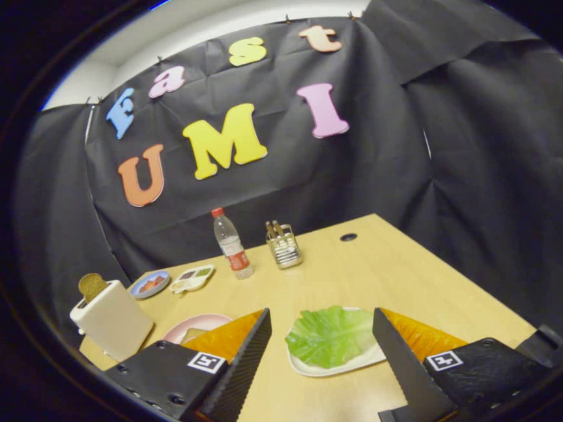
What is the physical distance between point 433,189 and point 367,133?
1.437ft

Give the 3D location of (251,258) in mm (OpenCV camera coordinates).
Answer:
(-110, 191, 722)

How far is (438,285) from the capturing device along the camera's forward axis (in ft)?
0.862

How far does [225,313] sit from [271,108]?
90.3 centimetres

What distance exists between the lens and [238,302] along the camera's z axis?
0.460m

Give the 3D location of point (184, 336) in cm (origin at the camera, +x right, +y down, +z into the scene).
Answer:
(-23.5, 30.0, 33.8)

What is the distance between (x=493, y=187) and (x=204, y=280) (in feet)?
3.392

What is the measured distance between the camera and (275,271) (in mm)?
573

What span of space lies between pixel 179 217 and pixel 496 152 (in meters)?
1.324

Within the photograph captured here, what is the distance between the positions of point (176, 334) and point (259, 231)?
66.0 centimetres

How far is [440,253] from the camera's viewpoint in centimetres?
84.0

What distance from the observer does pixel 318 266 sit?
520 mm

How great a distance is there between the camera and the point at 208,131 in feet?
2.879

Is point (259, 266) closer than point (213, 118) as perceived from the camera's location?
Yes

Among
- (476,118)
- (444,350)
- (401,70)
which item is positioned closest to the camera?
(444,350)

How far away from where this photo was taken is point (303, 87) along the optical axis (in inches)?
31.71

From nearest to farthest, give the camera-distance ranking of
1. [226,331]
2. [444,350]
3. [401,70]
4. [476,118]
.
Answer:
[444,350] < [226,331] < [476,118] < [401,70]

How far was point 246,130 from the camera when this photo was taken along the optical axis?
2.861 feet

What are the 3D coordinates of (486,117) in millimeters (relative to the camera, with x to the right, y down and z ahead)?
(616, -368, 347)

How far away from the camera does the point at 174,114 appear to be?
33.85 inches

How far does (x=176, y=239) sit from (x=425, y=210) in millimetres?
1233

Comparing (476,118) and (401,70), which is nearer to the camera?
(476,118)
